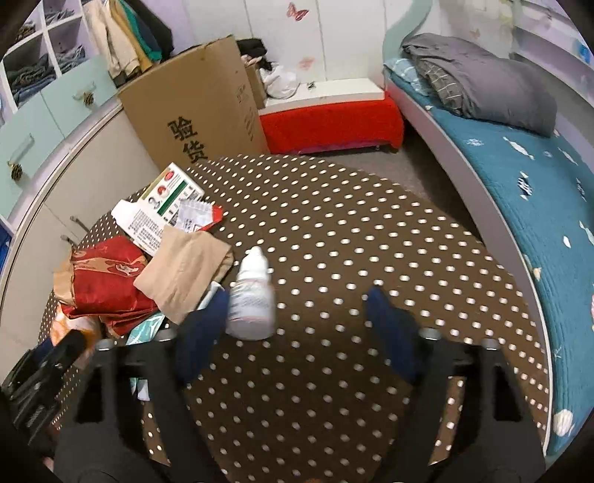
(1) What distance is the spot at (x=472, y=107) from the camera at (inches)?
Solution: 25.5 in
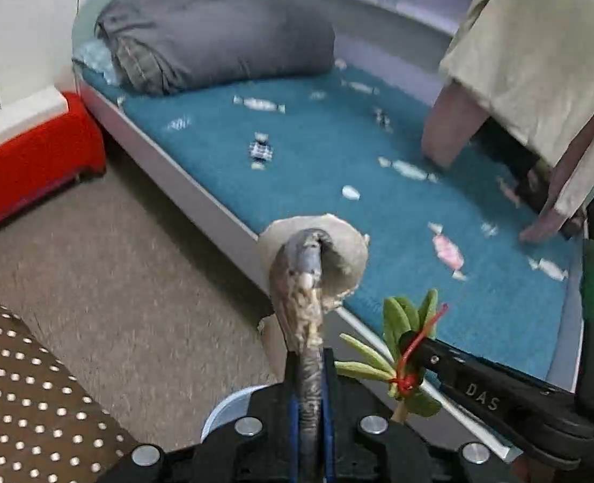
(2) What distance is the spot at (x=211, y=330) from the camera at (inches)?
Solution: 35.5 in
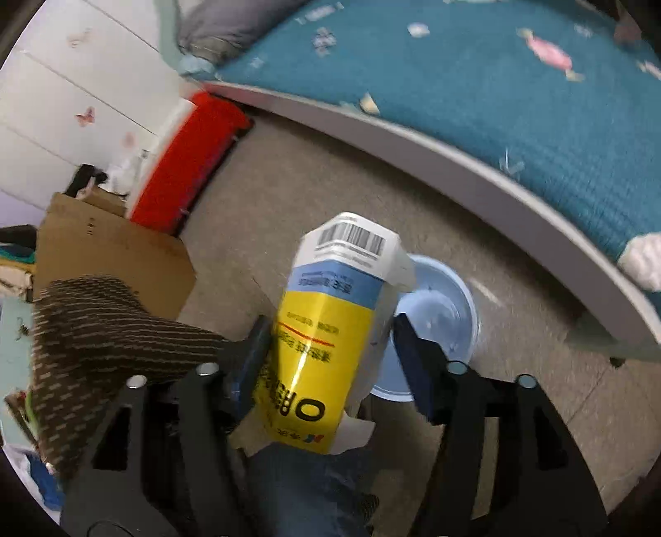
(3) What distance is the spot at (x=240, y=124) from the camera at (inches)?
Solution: 45.4 in
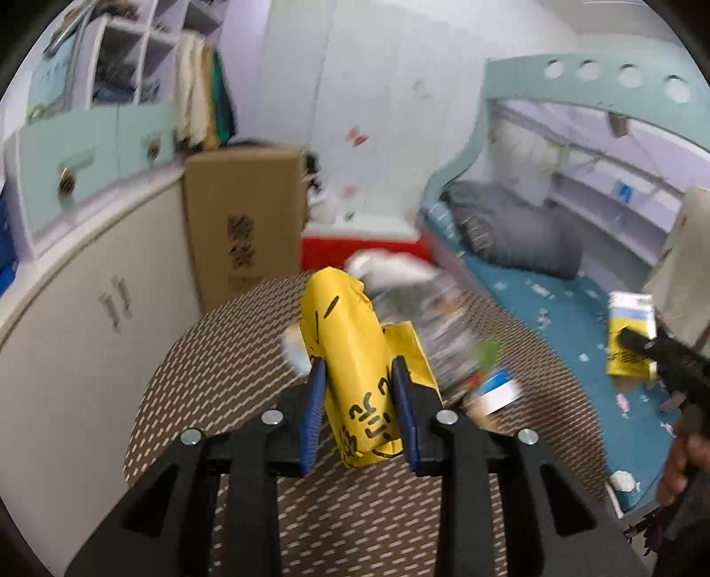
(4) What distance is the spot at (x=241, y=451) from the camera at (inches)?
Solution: 2.4 in
